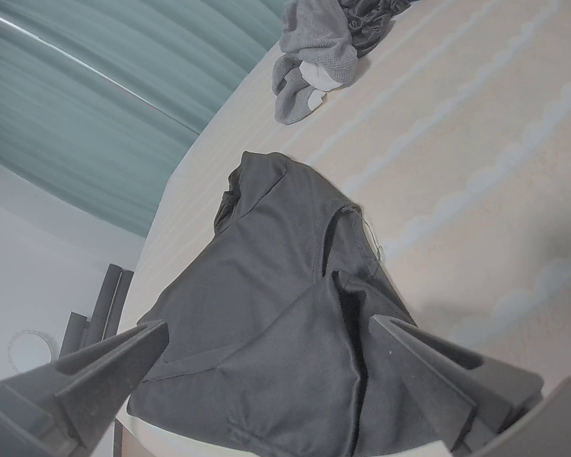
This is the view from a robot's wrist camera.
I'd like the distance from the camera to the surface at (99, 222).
Roughly 192.7cm
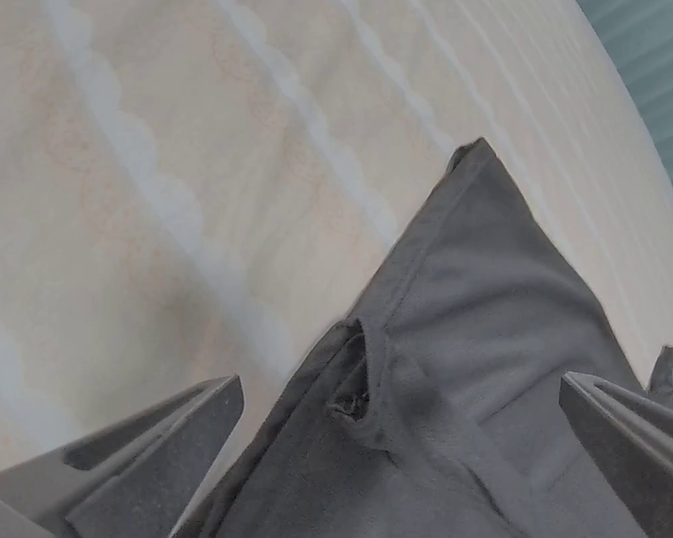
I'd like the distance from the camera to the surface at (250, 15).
Roughly 14.7cm
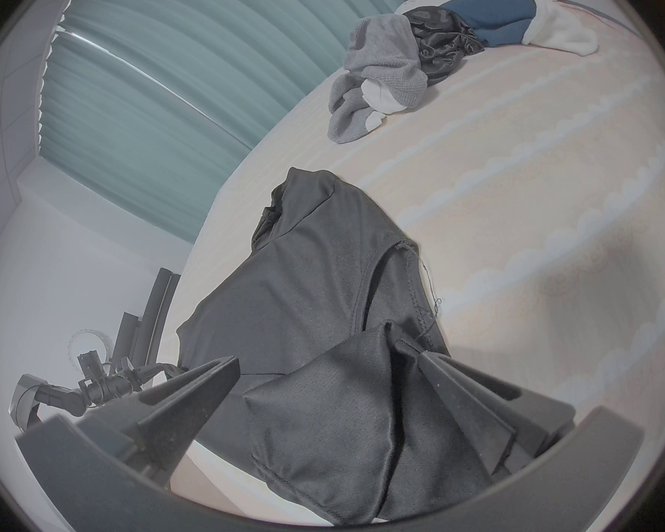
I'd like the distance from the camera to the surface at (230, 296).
Roughly 30.9cm
